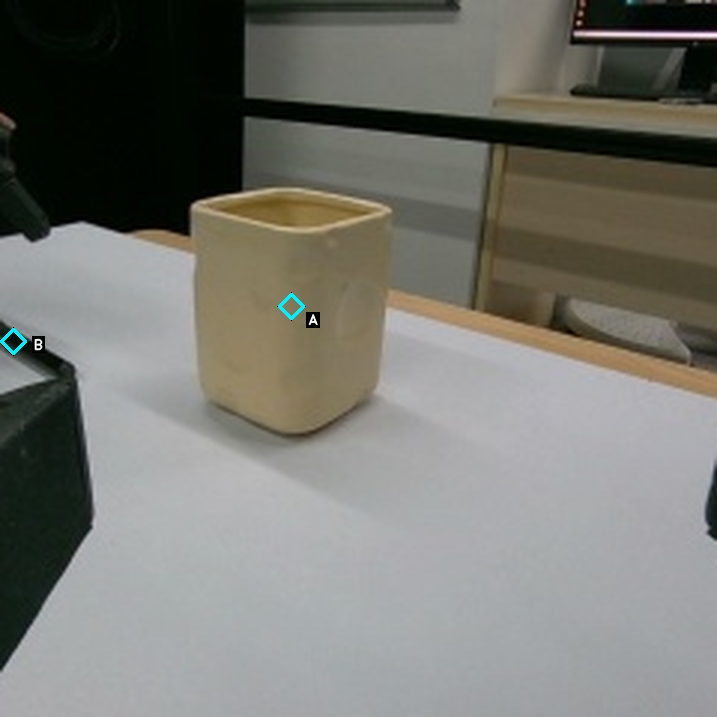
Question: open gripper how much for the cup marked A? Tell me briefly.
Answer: Probably around 10 centimetres.

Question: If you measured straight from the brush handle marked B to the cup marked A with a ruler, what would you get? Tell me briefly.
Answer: I'd say 22 centimetres.

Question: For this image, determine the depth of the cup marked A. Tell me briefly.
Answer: Looks like 29 centimetres.

